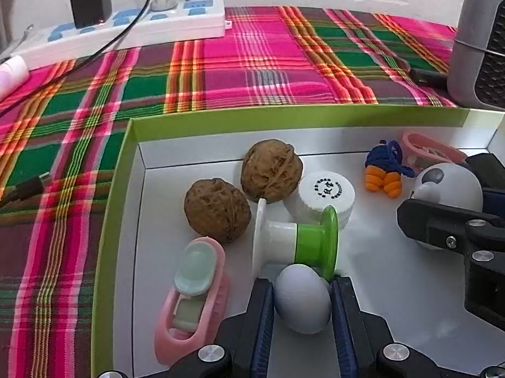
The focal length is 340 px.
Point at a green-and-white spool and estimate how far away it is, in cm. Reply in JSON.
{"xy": [295, 244], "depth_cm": 12.5}
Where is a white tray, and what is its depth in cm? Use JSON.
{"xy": [126, 269], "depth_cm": 12.3}
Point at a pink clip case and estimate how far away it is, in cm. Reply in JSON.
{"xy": [192, 307], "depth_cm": 10.7}
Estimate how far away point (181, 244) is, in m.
0.146
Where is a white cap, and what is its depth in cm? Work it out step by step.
Position in the image: (326, 195)
Endpoints: (292, 193), (354, 202)
Size in pixels = √((354 - 292)² + (202 - 193)²) = 63 px
Actual size ≈ 2.8 cm
Distance = focal length · actual size / size in pixels = 340 · 2.8 / 63 = 15.1 cm
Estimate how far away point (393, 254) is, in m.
0.156
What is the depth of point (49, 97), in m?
0.221
